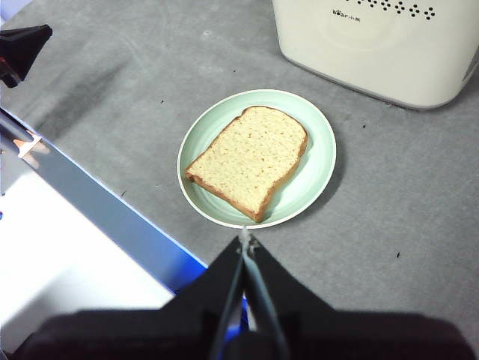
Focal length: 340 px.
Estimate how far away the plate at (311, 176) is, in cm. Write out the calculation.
Actual size ≈ 19.6 cm
Edges: (177, 159), (334, 159)
Size in pixels = 334 - 177 = 157 px
Distance from the camera = focal length · actual size / size in pixels = 340 · 19.6 / 157 = 42.4 cm
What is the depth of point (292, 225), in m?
0.392
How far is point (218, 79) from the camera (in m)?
0.522
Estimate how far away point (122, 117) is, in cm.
52.7
